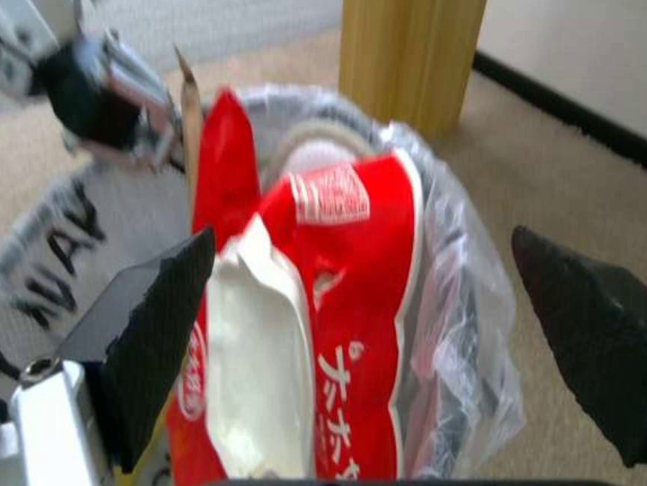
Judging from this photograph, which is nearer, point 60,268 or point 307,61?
point 60,268

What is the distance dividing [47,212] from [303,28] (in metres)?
1.25

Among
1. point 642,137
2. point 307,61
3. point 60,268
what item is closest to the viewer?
point 60,268

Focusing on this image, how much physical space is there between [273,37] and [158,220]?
113.4 cm

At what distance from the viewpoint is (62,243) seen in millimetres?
195

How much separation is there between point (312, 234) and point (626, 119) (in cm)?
101.2

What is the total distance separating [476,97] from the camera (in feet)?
3.32

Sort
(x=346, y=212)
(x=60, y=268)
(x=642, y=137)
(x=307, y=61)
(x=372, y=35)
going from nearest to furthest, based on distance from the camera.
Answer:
(x=346, y=212), (x=60, y=268), (x=372, y=35), (x=642, y=137), (x=307, y=61)

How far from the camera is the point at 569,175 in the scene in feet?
2.60

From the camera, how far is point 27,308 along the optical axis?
0.18m

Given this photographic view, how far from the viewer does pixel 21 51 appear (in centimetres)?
16.9

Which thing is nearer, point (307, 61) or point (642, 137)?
point (642, 137)

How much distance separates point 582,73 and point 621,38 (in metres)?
0.09

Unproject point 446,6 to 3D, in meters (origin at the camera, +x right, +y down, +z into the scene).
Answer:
(0.242, -0.349, 0.700)

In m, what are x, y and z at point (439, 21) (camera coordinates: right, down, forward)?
(0.229, -0.329, 0.706)

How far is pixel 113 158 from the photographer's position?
0.648 ft

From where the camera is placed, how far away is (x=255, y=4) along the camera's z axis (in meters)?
1.44

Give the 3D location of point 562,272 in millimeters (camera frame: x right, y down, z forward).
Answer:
(64, 6, 95)

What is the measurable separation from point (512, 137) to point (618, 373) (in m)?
0.93

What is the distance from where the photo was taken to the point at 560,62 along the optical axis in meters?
0.91

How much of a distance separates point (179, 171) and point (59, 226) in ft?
0.21

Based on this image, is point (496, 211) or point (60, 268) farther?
point (496, 211)

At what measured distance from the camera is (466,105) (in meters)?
0.98
